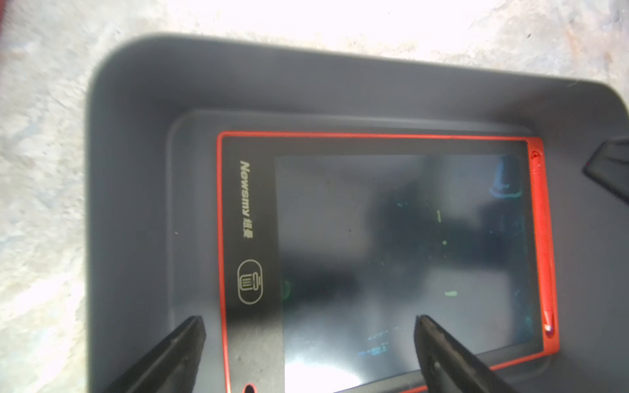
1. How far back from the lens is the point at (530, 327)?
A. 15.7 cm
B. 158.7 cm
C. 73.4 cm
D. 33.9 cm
A. 15.7 cm
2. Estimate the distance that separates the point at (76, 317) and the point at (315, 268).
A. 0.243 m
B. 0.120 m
B. 0.120 m
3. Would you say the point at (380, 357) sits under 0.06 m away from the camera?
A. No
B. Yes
A. No
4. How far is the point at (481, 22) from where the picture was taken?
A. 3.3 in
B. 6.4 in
B. 6.4 in
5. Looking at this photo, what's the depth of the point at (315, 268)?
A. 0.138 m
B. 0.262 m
A. 0.138 m
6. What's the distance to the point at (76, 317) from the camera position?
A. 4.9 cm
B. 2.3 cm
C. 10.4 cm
C. 10.4 cm
